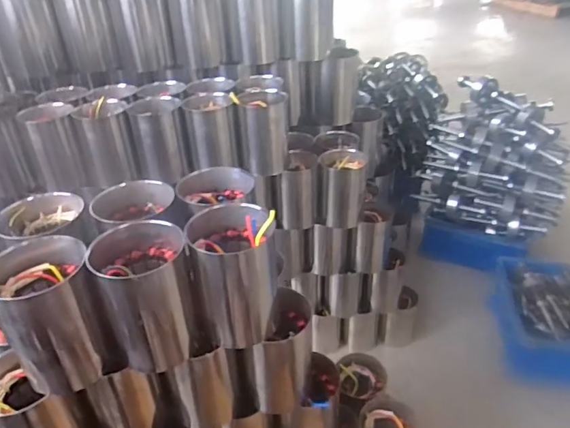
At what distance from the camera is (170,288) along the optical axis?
461 mm

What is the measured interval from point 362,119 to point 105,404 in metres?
0.84

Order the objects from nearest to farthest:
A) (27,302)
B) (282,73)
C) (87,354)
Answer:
(27,302) < (87,354) < (282,73)

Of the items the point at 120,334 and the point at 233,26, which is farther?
the point at 233,26

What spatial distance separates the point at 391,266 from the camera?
1.02m

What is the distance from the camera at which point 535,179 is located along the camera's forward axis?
116.5 cm

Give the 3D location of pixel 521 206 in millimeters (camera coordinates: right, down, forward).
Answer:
(592, -20, 1159)

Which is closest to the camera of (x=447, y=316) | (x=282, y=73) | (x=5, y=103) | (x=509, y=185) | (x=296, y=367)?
(x=296, y=367)

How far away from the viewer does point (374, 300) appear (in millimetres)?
1058

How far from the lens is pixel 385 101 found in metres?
1.37

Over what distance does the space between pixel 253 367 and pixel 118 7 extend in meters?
0.78

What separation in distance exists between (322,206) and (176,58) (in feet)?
1.52

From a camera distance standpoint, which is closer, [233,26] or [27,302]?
[27,302]

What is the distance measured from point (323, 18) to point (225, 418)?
0.80 m

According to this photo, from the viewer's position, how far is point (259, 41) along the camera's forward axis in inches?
39.93

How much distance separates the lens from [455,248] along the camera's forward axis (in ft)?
4.28

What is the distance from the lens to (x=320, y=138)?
0.95 meters

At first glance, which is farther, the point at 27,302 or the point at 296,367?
the point at 296,367

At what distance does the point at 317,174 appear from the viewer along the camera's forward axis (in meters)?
0.86

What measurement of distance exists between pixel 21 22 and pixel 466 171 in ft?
3.51

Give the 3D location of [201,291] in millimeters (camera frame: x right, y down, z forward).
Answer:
(-86, 80, 481)

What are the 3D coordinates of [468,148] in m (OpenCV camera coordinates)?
(0.473, -0.170, 1.197)

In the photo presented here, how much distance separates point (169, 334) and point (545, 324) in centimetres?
87.2
